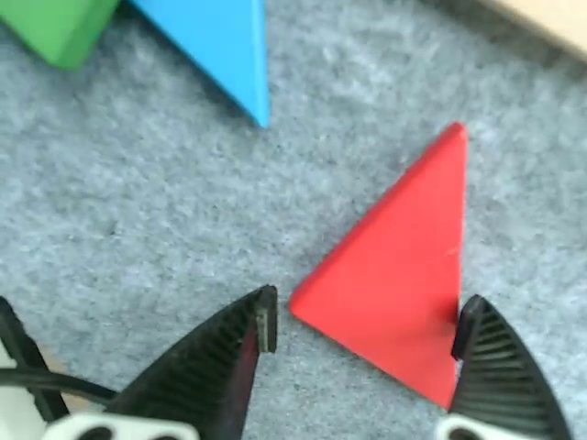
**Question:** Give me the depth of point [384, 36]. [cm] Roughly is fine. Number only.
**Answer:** 9

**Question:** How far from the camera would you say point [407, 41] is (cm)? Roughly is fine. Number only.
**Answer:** 9

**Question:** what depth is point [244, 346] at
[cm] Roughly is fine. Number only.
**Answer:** 10

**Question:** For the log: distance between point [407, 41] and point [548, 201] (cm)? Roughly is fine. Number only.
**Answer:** 6

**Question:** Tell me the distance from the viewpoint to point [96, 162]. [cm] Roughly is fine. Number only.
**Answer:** 11

